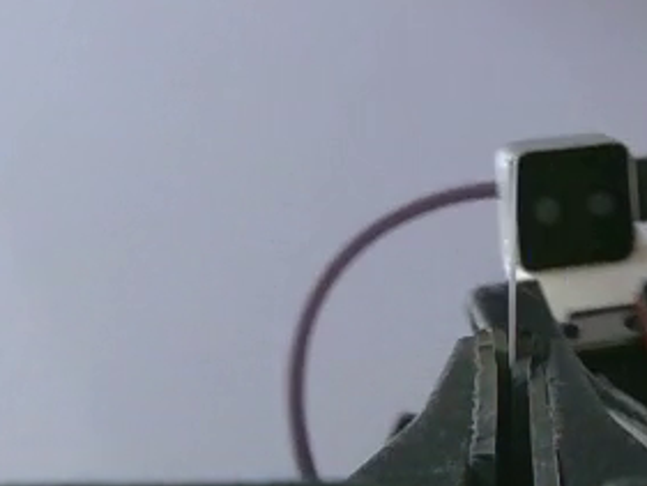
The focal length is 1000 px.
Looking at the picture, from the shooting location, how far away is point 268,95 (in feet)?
2.749

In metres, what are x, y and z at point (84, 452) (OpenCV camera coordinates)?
(-0.192, 0.172, 0.906)

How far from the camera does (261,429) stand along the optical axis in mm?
848

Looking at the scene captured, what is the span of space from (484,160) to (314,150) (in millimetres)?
141

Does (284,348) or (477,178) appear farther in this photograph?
(284,348)

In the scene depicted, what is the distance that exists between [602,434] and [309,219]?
0.730m

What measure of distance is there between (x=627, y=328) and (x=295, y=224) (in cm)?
54.7

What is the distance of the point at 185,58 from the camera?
0.863 m

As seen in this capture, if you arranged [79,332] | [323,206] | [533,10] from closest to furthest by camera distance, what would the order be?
[533,10] → [323,206] → [79,332]

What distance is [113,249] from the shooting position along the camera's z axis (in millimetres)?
893

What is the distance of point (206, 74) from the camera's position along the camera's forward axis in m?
0.857

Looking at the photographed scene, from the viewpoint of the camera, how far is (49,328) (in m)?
0.918

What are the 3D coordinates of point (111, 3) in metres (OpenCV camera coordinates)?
(-0.175, -0.204, 0.885)

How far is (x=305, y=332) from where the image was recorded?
82.7 centimetres

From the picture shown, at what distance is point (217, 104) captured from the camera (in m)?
0.854

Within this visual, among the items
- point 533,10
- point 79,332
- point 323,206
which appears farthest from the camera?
point 79,332

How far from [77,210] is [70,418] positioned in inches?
6.82

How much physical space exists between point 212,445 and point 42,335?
0.588 feet

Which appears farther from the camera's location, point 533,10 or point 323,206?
point 323,206

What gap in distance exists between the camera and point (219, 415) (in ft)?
2.826

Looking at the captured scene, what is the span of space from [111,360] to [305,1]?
0.339 meters

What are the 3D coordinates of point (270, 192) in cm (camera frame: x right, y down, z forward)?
(-4.0, -4.2, 84.0)
